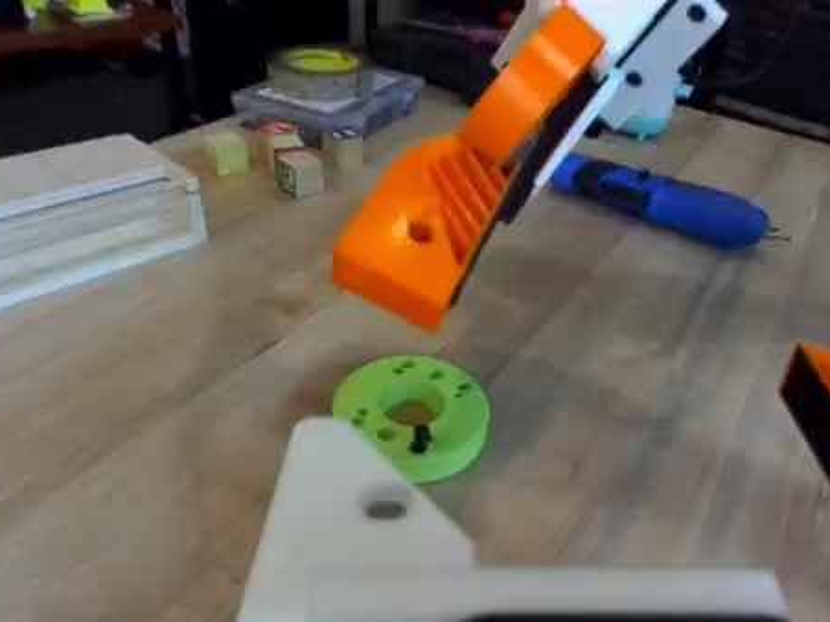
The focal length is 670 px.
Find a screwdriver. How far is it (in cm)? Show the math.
Pixel: (714, 218)
Edge pixels: (665, 226), (679, 182)
Span in pixels = sqrt((679 - 665)**2 + (226 - 182)**2) = 46 px
True span ~ 4.1 cm
Distance from the camera = focal length * true span / span in pixels = 670 * 4.1 / 46 = 59.7 cm
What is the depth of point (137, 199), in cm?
49.3
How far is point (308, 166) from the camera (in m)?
0.593
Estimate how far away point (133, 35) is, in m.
1.377
